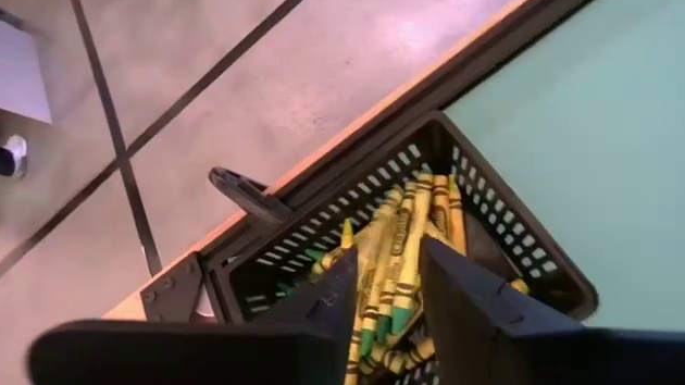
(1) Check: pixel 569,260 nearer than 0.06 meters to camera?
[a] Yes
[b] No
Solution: b
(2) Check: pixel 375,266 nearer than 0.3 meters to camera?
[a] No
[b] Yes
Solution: b
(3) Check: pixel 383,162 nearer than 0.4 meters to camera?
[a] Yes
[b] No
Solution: a
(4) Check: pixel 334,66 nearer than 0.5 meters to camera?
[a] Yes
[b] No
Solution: b
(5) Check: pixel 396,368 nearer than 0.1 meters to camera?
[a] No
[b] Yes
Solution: a
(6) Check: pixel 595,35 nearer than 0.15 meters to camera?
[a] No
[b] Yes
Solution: a
